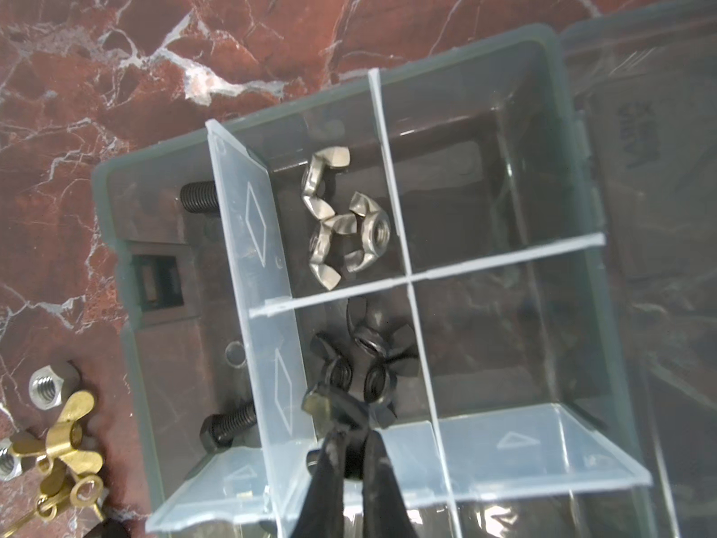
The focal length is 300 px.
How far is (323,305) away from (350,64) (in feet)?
0.408

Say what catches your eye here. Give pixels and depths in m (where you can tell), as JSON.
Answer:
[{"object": "grey organizer box", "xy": [116, 223]}, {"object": "black wing nut", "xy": [332, 407], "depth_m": 0.095}]

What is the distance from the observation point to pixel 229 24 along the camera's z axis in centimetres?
17.7

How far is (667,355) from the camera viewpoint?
5.90 inches

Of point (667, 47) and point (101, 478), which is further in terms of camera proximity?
point (101, 478)

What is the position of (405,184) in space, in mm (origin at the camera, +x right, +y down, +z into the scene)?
(24, -41, 160)

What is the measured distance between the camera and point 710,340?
0.148 meters

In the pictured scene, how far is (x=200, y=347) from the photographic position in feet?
0.573

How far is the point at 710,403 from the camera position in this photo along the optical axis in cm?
14.8

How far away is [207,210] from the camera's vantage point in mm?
164

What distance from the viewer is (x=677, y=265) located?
149mm

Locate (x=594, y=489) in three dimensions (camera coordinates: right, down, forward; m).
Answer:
(0.076, 0.067, 0.101)

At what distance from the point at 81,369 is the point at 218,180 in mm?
175

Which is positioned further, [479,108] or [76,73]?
[76,73]

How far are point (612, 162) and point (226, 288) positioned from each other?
20.9cm

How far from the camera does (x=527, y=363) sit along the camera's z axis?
0.510ft

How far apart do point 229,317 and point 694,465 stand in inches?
9.59

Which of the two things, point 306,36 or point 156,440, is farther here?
point 306,36
